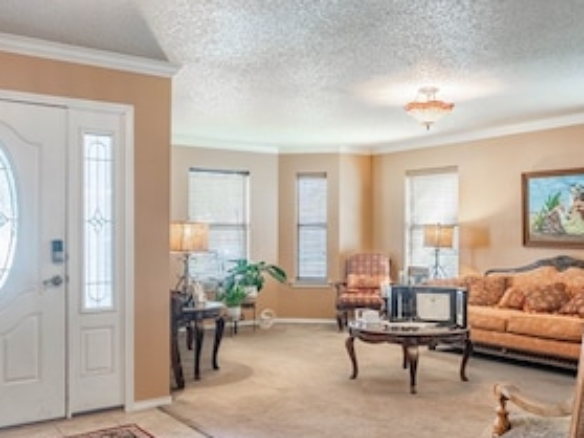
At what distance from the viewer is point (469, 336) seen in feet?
18.4

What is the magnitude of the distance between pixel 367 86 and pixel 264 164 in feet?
11.4

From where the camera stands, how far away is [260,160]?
336 inches

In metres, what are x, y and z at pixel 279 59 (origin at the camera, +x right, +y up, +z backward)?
(-0.08, 1.13, -4.47)

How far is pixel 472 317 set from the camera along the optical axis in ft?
20.5

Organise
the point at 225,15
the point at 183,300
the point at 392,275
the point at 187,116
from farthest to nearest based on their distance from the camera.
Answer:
1. the point at 392,275
2. the point at 187,116
3. the point at 183,300
4. the point at 225,15

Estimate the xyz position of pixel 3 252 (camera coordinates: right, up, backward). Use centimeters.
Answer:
(-183, -22, -396)

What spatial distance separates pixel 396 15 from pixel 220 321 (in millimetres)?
3094

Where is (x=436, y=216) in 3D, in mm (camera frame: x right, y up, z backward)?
(1895, 15, -8042)

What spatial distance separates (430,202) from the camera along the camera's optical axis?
8122mm

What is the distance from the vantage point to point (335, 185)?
8.66 m

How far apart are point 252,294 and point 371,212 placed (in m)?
2.17

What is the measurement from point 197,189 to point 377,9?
16.3 ft

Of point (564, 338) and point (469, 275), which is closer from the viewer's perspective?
point (564, 338)

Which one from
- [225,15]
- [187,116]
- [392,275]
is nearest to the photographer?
[225,15]

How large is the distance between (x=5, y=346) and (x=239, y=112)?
10.9ft

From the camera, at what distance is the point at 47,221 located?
4090 mm

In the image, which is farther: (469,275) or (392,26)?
(469,275)

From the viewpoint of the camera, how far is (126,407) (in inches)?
171

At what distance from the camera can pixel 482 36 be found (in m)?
3.90

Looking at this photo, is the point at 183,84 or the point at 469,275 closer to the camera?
the point at 183,84

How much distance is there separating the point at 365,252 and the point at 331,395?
161 inches

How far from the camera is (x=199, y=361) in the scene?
558 centimetres
